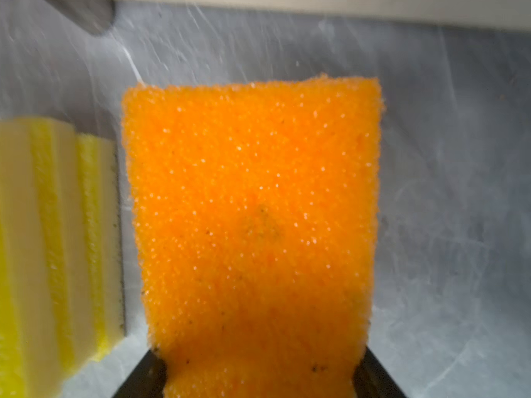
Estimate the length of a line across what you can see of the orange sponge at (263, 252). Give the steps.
Physical size ≈ 6.4 cm
Opposite edges: (139, 252), (374, 252)
Apparent size = 374 - 139 = 235 px
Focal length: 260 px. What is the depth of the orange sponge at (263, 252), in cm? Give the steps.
Distance = focal length · physical size / apparent size = 260 · 6.4 / 235 = 7.1 cm
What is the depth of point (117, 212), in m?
0.159
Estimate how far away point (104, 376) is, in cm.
16.5
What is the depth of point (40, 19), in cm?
16.0
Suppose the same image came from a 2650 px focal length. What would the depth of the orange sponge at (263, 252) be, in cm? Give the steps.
Distance = focal length · physical size / apparent size = 2650 · 6.4 / 235 = 72.2 cm
